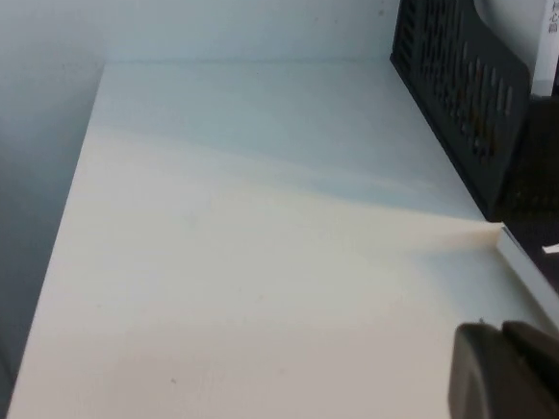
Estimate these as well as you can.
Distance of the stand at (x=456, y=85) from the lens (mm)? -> around 443 mm
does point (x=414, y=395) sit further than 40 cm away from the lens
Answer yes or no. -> no
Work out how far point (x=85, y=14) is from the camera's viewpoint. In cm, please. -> around 50 cm
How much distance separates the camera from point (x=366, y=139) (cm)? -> around 46 cm
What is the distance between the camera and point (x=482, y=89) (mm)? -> around 400 mm
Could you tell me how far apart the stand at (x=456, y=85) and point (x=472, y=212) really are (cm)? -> around 11 cm
